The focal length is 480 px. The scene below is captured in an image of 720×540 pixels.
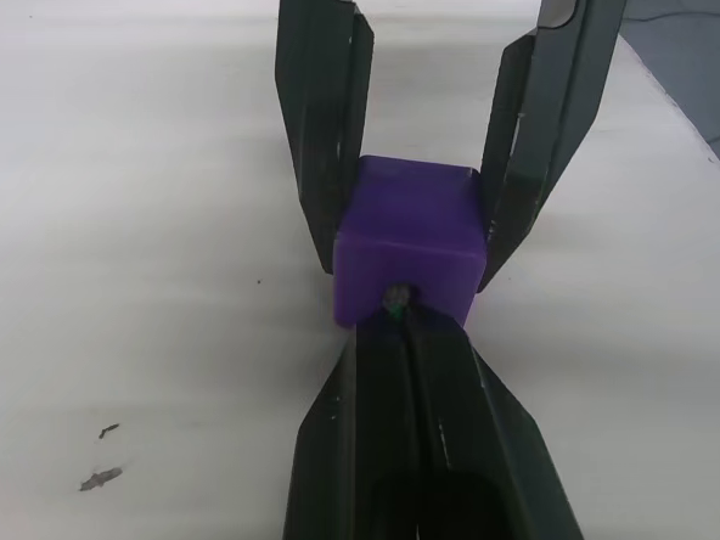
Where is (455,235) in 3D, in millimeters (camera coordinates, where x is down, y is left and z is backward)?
(-7, -18, -91)

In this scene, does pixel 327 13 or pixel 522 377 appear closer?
pixel 327 13

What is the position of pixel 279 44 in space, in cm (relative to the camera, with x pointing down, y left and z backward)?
(-4.1, 1.5, -8.7)

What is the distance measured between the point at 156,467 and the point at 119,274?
56mm

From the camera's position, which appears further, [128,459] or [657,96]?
[657,96]

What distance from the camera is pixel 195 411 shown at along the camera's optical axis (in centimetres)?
10.1

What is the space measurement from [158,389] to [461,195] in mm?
78

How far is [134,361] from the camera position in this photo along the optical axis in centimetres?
10.9

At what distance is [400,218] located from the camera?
96 millimetres

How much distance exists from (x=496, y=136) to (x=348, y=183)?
0.099 feet

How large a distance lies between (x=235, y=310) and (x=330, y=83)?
60mm

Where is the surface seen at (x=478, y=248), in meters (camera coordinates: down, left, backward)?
(-0.004, -0.022, -0.089)

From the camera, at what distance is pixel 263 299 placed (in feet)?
0.396

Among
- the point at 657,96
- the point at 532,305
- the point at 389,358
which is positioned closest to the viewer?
the point at 389,358

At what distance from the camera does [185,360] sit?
0.109 m

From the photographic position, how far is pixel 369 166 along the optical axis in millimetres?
108

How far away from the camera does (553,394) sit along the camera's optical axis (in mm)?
104

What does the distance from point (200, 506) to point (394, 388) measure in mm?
51

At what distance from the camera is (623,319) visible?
0.118m

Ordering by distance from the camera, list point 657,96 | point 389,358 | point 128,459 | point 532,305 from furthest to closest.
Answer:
point 657,96
point 532,305
point 128,459
point 389,358

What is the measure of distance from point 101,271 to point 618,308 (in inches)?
5.31

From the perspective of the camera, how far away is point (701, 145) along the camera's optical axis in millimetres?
171

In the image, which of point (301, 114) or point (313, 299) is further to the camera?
point (313, 299)
